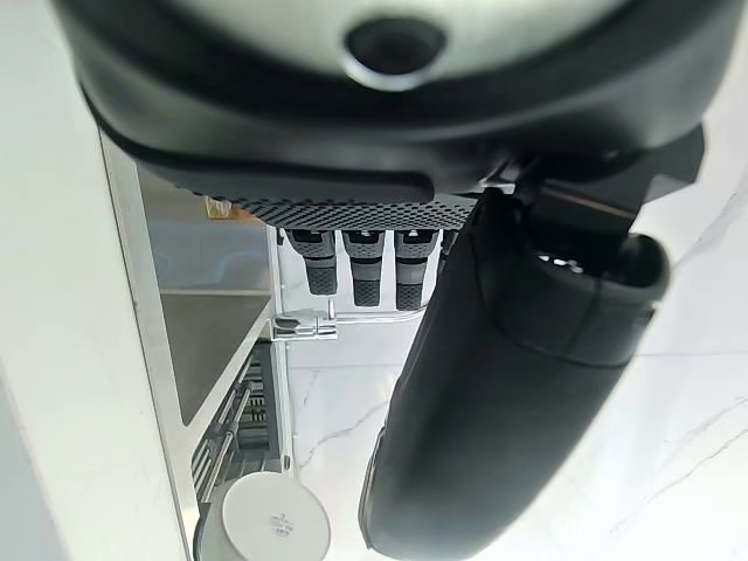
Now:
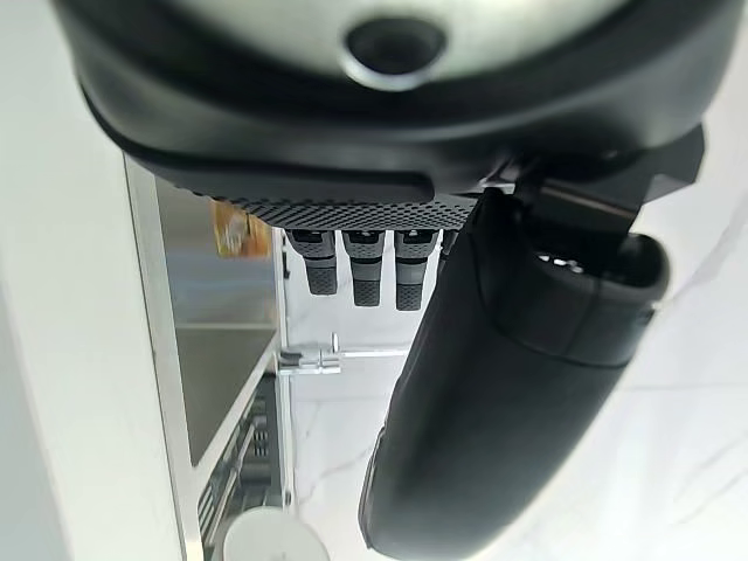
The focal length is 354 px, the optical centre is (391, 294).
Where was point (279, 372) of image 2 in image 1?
[275, 338]
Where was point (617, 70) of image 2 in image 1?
on the gripper
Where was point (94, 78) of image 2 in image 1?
on the gripper
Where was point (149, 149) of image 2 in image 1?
on the gripper
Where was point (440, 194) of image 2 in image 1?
on the gripper
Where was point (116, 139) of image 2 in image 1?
on the gripper
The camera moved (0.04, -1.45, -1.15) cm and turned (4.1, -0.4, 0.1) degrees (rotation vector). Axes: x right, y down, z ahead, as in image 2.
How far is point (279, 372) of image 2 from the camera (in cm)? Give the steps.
Match in image 1: (275, 338)
Lens distortion: small
Corrected for the turn = (275, 338) rotated by (-4.1, 0.4, -0.1) degrees = (277, 364)
Shift in y = 364 - 372 = -8 px, too small to triangulate
Estimated depth ≈ 65.1 cm
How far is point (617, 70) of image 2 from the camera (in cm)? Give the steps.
Match in image 1: it moves with the camera, so can't triangulate
Estimated depth ≈ 4.8 cm
